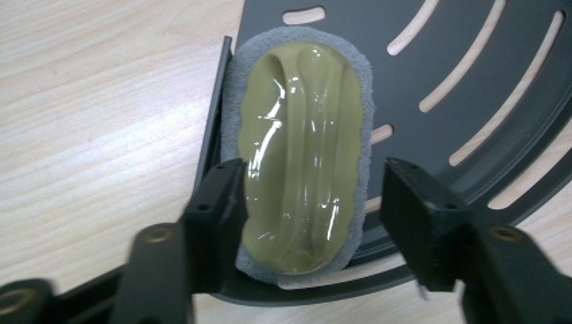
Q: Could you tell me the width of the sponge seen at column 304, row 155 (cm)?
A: About 7.8 cm
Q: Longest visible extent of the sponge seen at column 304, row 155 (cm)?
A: About 14.0 cm
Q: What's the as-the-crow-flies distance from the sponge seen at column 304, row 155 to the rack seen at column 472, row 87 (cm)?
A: About 12.8 cm
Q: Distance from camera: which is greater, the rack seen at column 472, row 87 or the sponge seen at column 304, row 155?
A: The rack
